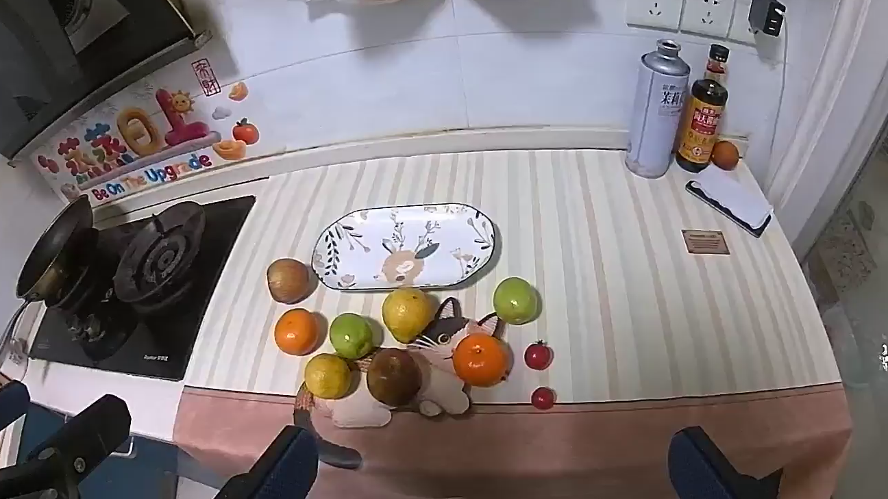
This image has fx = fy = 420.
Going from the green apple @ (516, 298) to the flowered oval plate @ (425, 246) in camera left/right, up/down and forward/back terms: 5.1 inches to the left, 3.1 inches up and 4.0 inches forward.
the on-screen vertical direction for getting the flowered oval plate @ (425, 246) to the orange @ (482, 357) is down
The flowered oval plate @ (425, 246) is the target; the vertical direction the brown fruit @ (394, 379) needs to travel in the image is up.
